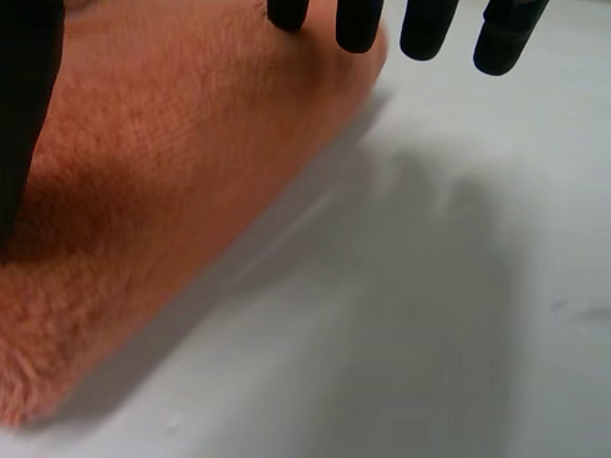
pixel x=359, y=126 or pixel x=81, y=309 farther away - Pixel x=359, y=126.
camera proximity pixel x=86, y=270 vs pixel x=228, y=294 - Pixel x=86, y=270.
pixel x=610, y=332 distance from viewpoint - 14.8 centimetres.
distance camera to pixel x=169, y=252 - 13.7 centimetres.
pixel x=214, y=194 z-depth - 15.1 centimetres.
